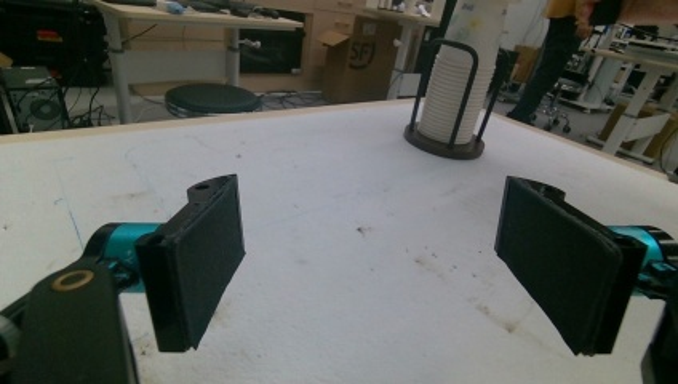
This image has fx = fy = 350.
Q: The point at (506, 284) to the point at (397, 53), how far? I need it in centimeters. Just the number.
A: 265.0
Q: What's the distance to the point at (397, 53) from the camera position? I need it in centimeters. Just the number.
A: 262.6
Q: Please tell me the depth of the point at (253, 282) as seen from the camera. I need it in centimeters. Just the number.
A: 20.8
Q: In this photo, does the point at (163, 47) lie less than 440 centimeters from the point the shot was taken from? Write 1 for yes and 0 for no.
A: 1
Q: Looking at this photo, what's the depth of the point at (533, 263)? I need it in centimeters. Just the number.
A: 8.9
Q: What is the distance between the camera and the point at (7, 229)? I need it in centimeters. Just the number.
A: 21.3
